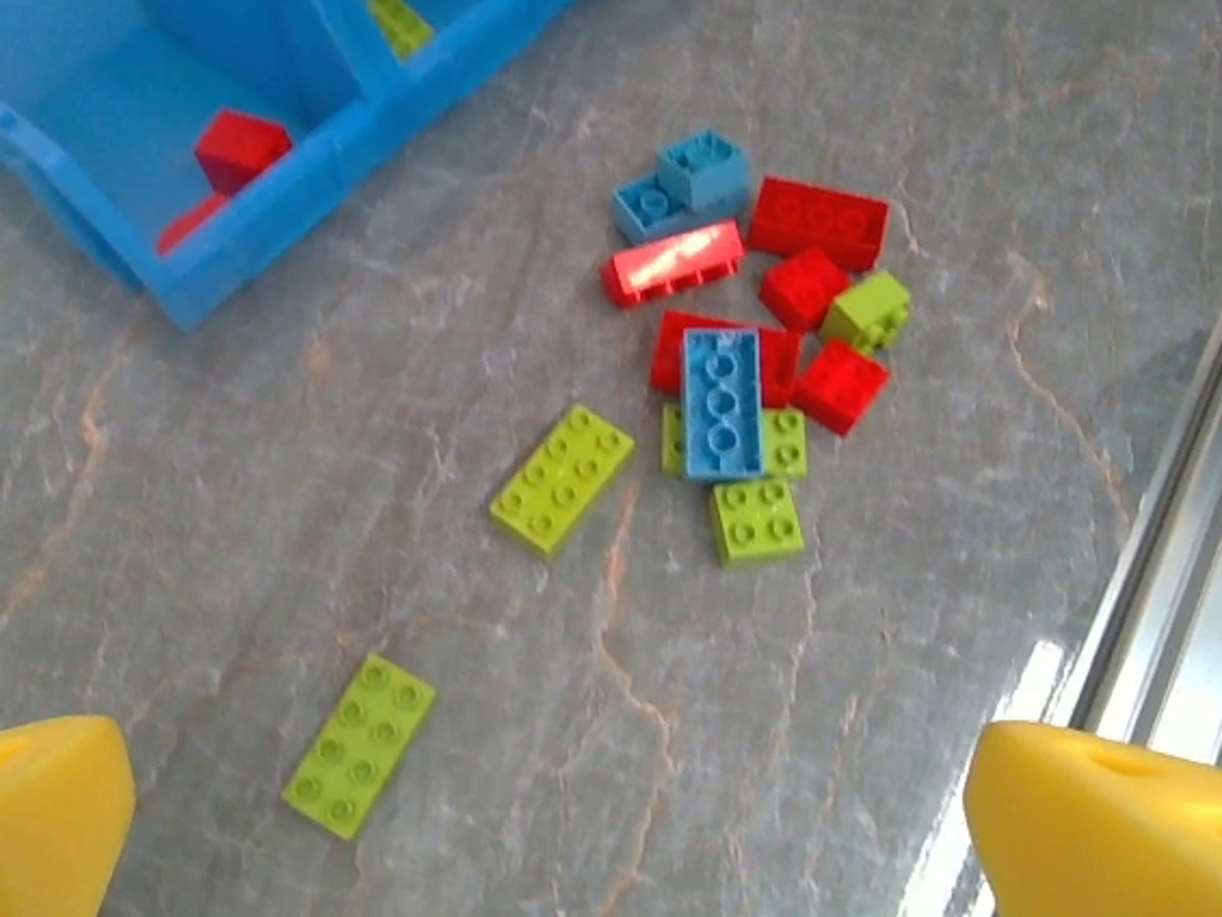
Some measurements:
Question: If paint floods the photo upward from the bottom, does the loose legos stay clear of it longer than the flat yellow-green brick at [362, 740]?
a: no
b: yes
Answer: b: yes

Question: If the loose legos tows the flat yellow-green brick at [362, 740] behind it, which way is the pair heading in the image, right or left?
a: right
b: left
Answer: a: right

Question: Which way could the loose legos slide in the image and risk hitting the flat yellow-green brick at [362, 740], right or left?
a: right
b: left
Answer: b: left

